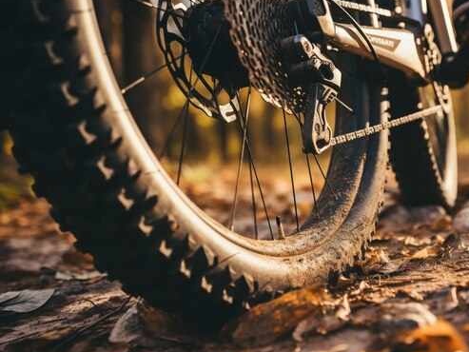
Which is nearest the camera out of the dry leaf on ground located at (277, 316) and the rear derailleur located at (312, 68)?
The dry leaf on ground.

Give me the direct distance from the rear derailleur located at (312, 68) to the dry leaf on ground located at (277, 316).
About 12.3 in.

